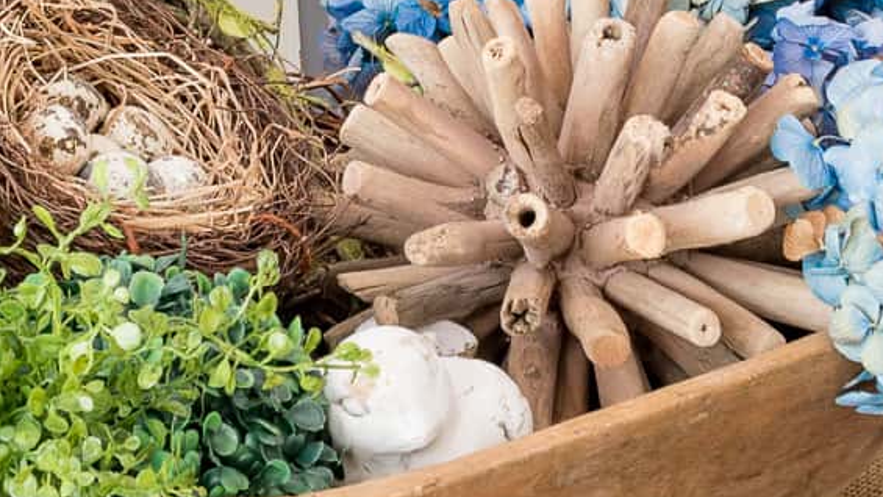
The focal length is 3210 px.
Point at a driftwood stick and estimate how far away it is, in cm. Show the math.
Pixel: (761, 289)
Edge pixels: (680, 257), (830, 318)
Apparent span = √((830 − 680)² + (318 − 257)²) = 162 px
True span ≈ 8.2 cm
Distance = focal length × true span / apparent span = 3210 × 8.2 / 162 = 162.5 cm
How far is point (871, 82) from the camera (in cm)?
162.2
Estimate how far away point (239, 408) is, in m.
1.537
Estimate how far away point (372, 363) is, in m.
1.557
